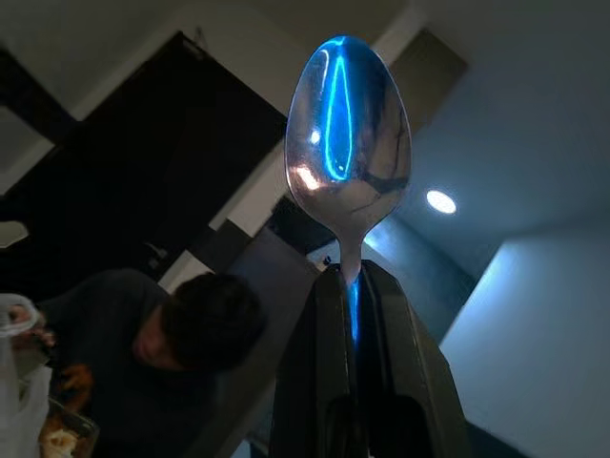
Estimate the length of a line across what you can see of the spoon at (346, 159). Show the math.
Actual size ≈ 4.1 cm
Opposite edges: (284, 159), (411, 159)
Size in pixels = 411 - 284 = 127 px
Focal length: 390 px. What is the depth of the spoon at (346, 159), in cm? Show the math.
Depth = focal length * actual size / size in pixels = 390 * 4.1 / 127 = 12.6 cm
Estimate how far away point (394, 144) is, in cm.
12.4
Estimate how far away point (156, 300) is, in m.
0.928
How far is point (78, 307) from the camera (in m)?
0.886
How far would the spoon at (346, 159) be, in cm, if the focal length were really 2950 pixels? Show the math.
Depth = focal length * actual size / size in pixels = 2950 * 4.1 / 127 = 95.2 cm
